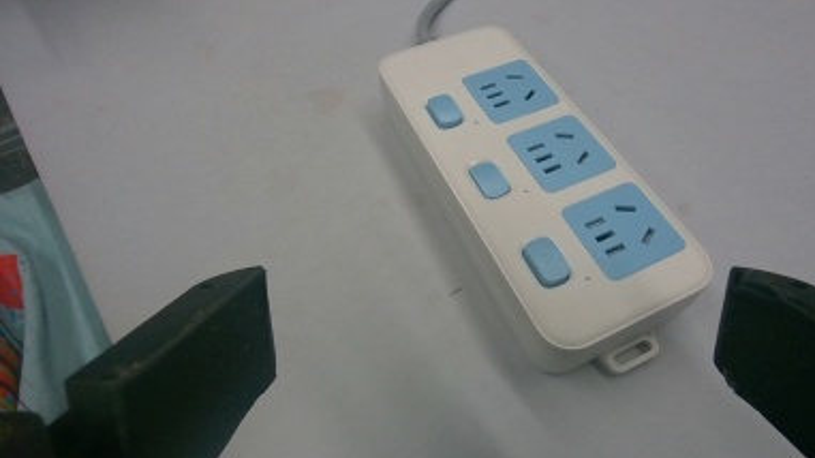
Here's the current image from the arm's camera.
- If claim one is that the small blue switch near (542, 257) is narrower than the power strip near (593, 266) and claim two is that the small blue switch near (542, 257) is wider than the power strip near (593, 266), which is mistaken, claim two or claim one?
= claim two
- If a list named the power strip near (593, 266) as the bulky one and the small blue switch near (542, 257) as the compact one, would the list contain an error?
= no
- Hit the small blue switch near (542, 257) sideways toward the nearest side edge of the frame. Which way is that, right or left?
= right
- Does dragging the power strip near (593, 266) leftward take it away from the middle of the image?
= no
